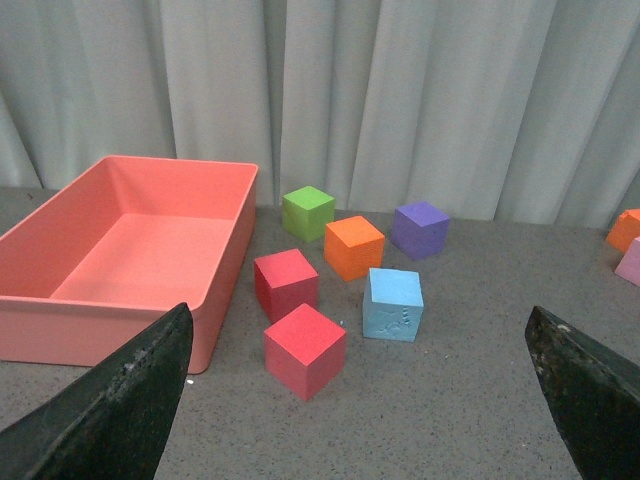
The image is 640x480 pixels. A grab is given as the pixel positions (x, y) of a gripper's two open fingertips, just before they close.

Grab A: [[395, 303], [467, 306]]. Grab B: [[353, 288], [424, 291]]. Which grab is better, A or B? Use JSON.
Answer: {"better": "B", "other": "finger_hits_object"}

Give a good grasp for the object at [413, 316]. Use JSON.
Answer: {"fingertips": [[358, 292], [428, 322]]}

